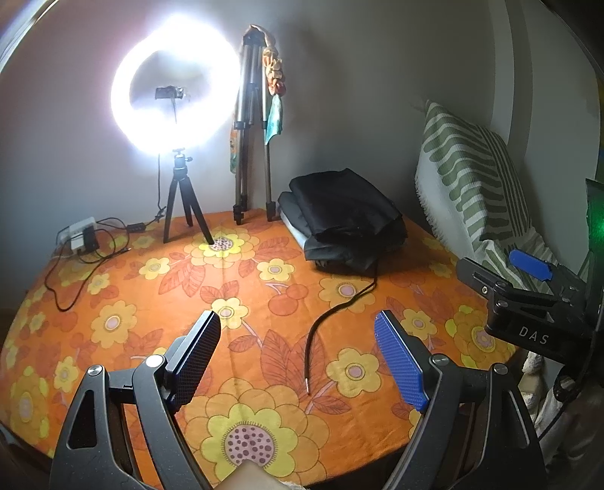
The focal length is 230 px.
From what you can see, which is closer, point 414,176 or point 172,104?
point 172,104

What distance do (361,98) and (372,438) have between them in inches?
28.56

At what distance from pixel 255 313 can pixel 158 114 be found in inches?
17.04

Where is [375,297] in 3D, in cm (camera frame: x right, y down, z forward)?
(12.8, 8.3, 36.1)

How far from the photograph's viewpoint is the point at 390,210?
1.523 ft

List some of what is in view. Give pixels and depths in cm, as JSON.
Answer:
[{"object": "folded tripod", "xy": [239, 126], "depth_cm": 41.8}, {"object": "small tripod", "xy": [181, 171], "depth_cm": 37.6}, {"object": "black drawstring", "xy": [340, 305], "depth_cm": 33.9}, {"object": "orange flowered cloth", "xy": [189, 271], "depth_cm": 36.6}]

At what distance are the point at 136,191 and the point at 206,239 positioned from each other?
26.7 cm

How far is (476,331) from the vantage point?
297 mm

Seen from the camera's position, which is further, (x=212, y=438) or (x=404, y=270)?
(x=404, y=270)

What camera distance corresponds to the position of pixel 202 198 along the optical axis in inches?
21.73

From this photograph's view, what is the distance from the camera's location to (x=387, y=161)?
2.153 feet

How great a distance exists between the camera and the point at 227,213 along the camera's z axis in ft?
1.87

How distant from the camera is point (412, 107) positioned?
1.901 feet

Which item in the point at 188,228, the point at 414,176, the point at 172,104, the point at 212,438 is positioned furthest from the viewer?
the point at 414,176

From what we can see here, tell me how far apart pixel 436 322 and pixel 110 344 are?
49.4 cm

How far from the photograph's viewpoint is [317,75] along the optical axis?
473mm

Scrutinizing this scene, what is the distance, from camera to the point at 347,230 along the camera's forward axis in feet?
1.37

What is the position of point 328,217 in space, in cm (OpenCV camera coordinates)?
(5.9, -5.7, 43.6)
